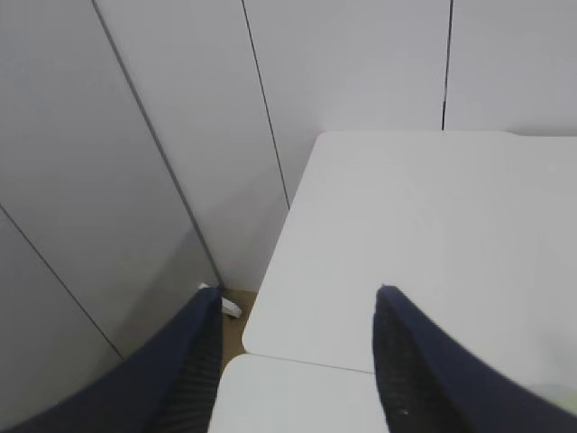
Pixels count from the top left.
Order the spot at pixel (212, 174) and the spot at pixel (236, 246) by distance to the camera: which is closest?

the spot at pixel (212, 174)

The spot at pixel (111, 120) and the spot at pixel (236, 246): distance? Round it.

59 cm

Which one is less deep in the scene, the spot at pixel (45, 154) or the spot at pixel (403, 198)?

the spot at pixel (403, 198)

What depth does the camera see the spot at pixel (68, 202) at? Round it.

104 cm

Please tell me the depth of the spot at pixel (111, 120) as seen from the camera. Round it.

111 cm

